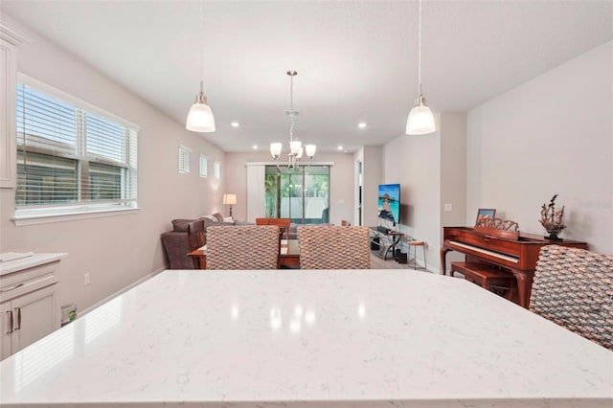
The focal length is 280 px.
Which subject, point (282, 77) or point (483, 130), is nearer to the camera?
point (282, 77)

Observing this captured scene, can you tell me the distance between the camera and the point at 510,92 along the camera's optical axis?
3297 millimetres

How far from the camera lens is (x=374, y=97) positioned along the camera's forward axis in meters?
3.58

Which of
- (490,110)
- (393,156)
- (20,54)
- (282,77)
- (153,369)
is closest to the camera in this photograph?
(153,369)

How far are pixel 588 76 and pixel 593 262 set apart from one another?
7.97 feet

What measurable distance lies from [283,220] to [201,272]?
217cm

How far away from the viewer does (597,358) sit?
0.64 m

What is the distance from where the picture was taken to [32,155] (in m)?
2.24

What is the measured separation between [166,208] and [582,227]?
514 centimetres

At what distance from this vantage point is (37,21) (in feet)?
6.79

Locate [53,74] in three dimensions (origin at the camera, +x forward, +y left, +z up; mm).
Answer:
(2402, 2199, 1126)

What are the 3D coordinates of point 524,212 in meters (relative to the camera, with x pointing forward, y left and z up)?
(3.11, -2.45, -0.09)

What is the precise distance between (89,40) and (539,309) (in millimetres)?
3476

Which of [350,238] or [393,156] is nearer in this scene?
[350,238]

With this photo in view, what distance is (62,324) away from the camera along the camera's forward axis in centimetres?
241

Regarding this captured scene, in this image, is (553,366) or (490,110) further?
(490,110)

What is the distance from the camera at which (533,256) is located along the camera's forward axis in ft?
7.75

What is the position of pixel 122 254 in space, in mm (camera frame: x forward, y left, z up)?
(3316, 2209, -603)

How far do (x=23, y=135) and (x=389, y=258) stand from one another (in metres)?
5.42

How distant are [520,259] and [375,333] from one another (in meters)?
2.33

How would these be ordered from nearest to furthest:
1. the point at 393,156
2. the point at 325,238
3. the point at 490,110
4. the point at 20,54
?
the point at 325,238
the point at 20,54
the point at 490,110
the point at 393,156

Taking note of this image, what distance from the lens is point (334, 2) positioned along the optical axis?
1.84 meters

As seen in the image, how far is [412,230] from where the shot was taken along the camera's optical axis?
535 centimetres
